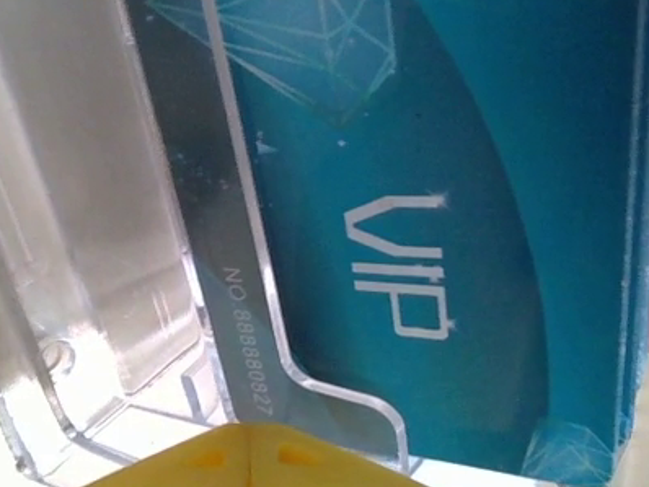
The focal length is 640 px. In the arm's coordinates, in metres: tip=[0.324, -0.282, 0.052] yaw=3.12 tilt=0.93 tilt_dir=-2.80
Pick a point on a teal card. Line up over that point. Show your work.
Teal card: at (436, 155)
Spot straight below the gripper: (102, 395)
Offset right in the picture ≈ 0.001 m
Offset up in the picture ≈ 0.045 m
Picture right, in the arm's axes = (cos(yaw), sin(yaw)) = (cos(3.12), sin(3.12)) = (-1.000, 0.022)
Picture up, in the arm's axes = (-sin(yaw), cos(yaw)) = (-0.022, -1.000)
Move = offset right * picture right + offset up * picture up = 0.001 * (-1.000, 0.022) + 0.045 * (-0.022, -1.000) = (-0.002, -0.045) m
New position = tip + move = (0.324, -0.282) + (-0.002, -0.045) = (0.322, -0.327) m
Distance to move = sqrt((-0.002)^2 + (-0.045)^2) = 0.045 m
Lined up before the move (within 0.02 m)? 0.045 >= 0.02, so no
